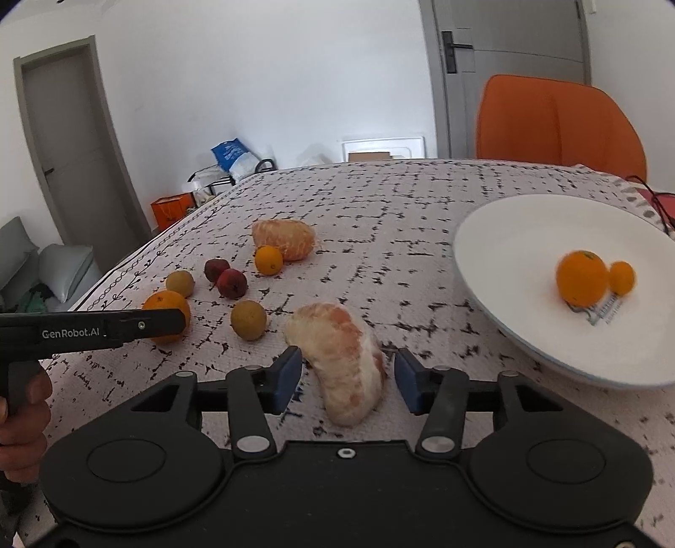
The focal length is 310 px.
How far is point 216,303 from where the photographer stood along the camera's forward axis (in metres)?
0.248

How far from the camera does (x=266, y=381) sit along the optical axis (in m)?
0.093

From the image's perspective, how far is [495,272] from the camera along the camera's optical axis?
19.6cm

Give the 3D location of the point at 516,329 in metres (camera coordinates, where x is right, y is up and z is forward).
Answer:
(0.075, -0.023, 0.124)

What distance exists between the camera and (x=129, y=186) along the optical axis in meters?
2.103

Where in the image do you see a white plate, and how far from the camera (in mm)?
[506,249], 215 mm

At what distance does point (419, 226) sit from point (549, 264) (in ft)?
0.416

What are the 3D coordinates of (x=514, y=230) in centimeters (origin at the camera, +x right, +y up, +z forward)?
(13.4, 3.9, 22.4)

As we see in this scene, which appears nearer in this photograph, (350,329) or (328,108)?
(350,329)

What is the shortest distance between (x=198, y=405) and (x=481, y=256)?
0.606ft

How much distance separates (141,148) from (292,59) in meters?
1.578

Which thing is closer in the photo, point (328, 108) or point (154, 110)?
point (328, 108)

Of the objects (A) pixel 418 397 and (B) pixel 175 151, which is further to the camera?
(B) pixel 175 151

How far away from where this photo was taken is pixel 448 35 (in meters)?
1.152

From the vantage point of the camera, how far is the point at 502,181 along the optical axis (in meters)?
0.350

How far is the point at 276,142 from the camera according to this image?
1821mm

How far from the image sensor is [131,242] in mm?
2293

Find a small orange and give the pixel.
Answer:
(622, 277)

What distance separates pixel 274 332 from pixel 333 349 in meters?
0.080
